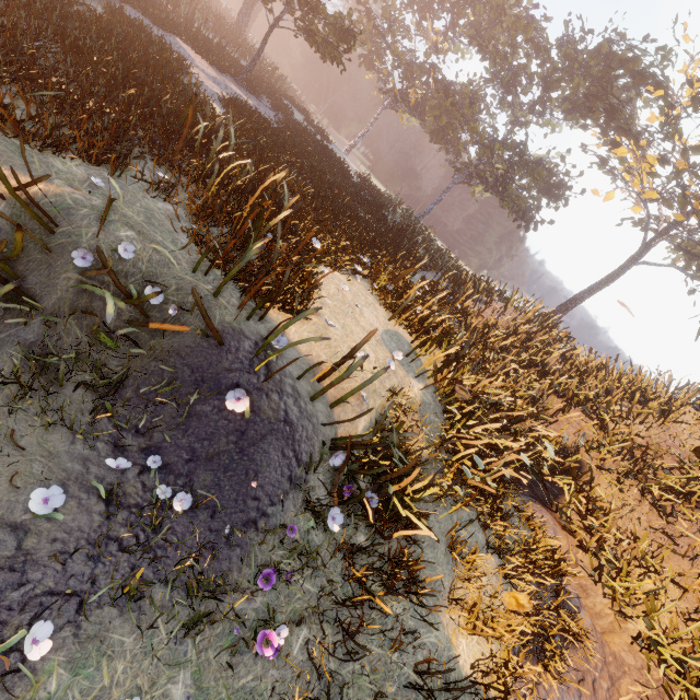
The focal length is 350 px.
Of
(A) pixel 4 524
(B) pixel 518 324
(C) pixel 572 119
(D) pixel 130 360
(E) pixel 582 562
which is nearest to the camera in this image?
(A) pixel 4 524

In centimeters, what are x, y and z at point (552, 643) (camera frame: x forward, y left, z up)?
(600, -348, -503)

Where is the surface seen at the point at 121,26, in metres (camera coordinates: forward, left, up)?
(10.30, 6.71, 9.52)

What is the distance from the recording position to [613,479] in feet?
33.7

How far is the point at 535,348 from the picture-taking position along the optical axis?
1309 cm

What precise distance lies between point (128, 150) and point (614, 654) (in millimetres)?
12958

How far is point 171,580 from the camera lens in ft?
10.2

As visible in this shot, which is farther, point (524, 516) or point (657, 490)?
point (657, 490)

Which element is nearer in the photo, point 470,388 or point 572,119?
point 470,388

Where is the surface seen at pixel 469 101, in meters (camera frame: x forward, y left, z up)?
(25.23, -8.63, 17.94)

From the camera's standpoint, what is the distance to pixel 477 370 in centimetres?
919

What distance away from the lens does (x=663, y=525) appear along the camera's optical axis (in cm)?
952

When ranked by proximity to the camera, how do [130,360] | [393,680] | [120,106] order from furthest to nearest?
[120,106] → [130,360] → [393,680]

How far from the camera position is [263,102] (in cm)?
1909

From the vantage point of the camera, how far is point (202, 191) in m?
6.42

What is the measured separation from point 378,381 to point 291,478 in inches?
110

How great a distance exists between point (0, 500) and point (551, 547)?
29.3 feet

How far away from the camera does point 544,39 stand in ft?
82.6

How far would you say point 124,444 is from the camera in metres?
3.87

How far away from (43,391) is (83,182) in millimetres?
2790

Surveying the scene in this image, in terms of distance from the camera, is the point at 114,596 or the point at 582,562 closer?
the point at 114,596

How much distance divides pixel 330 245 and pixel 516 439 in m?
6.86

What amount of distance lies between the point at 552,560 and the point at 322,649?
611cm
